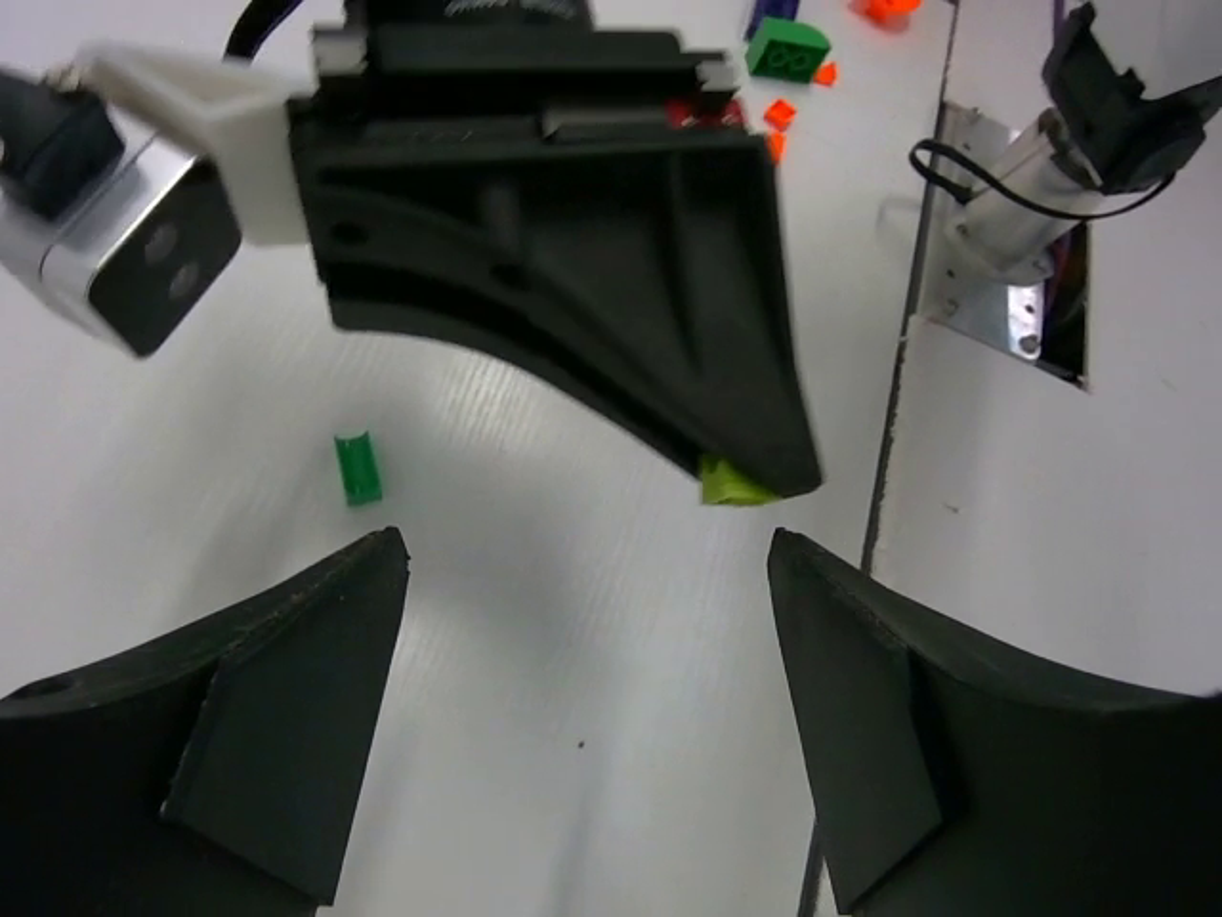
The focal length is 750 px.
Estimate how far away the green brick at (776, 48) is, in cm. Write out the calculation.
Physical span ≈ 5.4 cm
Edges: (750, 44), (825, 56)
Apparent span = √((825 - 750)² + (56 - 44)²) = 76 px
Depth = focal length · physical span / apparent span = 750 · 5.4 / 76 = 53.3 cm
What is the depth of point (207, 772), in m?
0.079
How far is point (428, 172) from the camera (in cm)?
14.5
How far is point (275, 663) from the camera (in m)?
0.095
